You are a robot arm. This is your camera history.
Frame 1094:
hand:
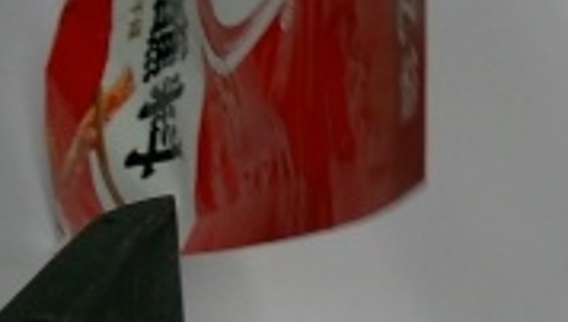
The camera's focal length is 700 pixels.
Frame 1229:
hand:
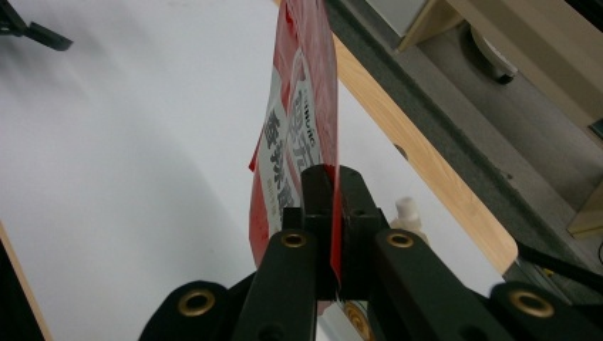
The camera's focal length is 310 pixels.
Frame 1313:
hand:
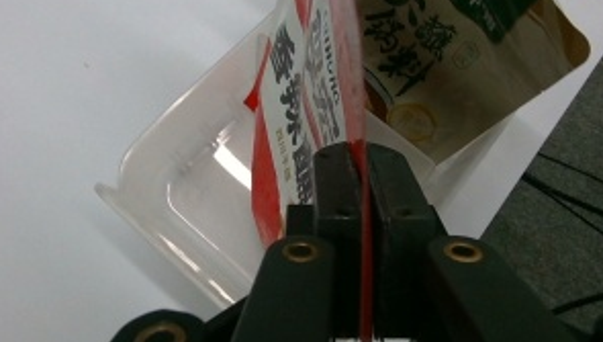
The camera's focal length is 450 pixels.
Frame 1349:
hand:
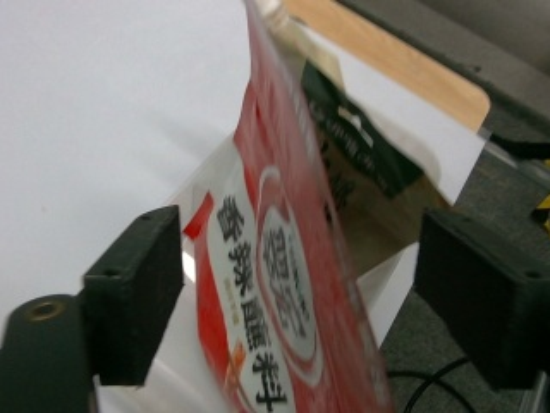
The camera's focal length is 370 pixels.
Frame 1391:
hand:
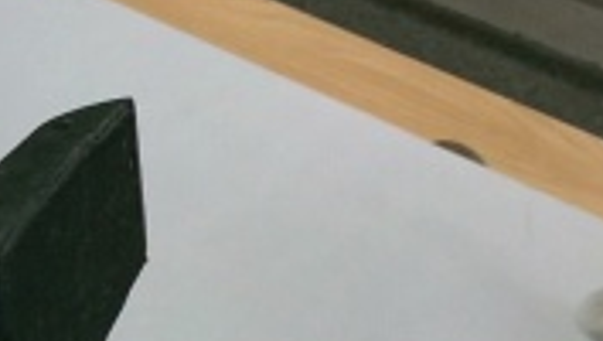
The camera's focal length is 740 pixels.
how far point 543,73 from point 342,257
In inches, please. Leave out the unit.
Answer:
45.7
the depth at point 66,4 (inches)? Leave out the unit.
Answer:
19.9
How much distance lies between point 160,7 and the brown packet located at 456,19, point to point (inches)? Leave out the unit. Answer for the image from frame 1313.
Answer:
8.7
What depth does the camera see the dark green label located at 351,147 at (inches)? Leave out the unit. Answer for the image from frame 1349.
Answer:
7.7
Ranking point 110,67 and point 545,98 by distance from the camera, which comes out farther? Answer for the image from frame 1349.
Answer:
point 545,98
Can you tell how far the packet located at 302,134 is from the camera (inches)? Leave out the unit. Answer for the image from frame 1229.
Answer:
5.2
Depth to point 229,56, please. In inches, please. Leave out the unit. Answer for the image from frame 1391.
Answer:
19.4
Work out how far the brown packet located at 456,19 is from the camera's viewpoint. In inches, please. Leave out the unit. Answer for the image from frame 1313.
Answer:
7.7
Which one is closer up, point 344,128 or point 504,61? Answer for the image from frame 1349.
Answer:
point 344,128
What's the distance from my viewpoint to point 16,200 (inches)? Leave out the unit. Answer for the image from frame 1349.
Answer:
11.5
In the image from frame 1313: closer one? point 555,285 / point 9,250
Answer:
point 9,250
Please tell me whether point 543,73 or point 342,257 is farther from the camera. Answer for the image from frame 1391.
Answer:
point 543,73
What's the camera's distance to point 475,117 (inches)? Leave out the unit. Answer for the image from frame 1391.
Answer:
20.1
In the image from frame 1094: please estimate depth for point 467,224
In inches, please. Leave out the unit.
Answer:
10.8
